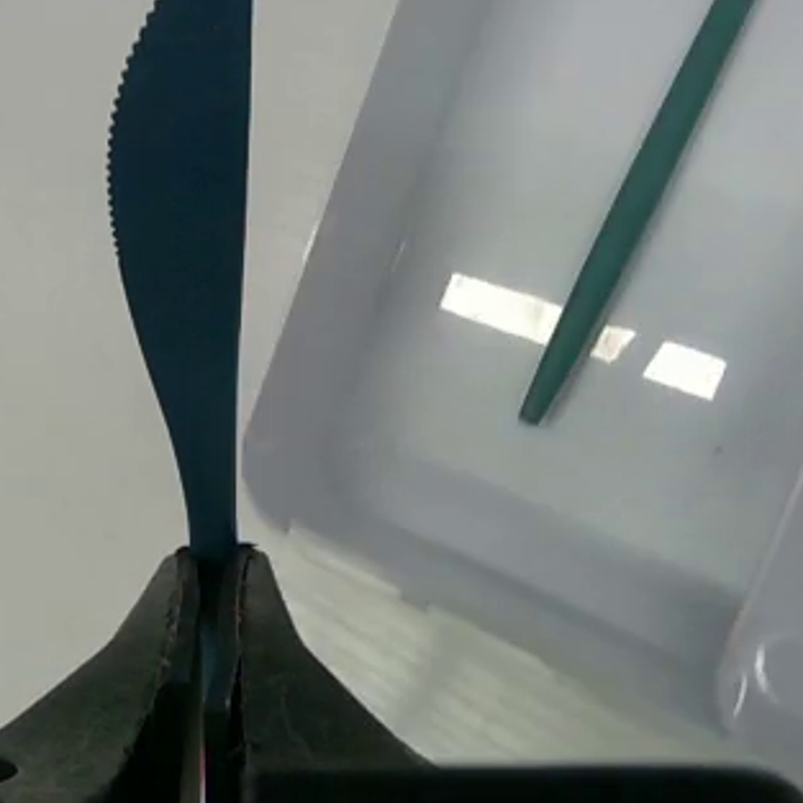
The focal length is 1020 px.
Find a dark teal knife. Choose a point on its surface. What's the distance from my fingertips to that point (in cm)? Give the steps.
Where the fingertips would meet: at (220, 574), depth: about 14.9 cm
Dark teal knife: at (180, 134), depth: about 10.3 cm
Ahead = object depth - fingertip depth = 10.3 - 14.9 = -4.6 cm
Right of the fingertips: about -0.2 cm
Down from the fingertips: about -5.0 cm
Distance = sqrt(ahead^2 + right^2 + down^2) = sqrt((-4.6)^2 + (-0.2)^2 + (-5.0)^2) = 6.8 cm
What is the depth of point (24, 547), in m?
0.31
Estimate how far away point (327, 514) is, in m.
0.25
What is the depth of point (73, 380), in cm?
29.6
